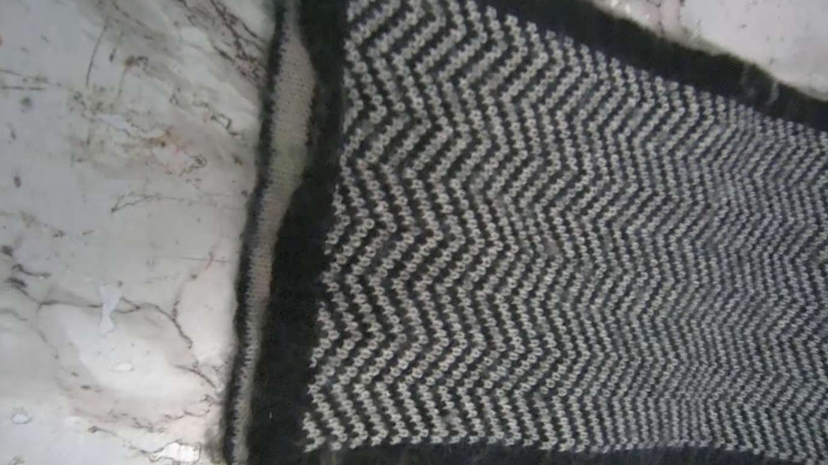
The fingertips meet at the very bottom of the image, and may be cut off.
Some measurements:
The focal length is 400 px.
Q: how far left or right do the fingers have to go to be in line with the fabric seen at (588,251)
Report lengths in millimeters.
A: right: 108 mm
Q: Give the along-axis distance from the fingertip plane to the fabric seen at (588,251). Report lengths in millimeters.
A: 105 mm
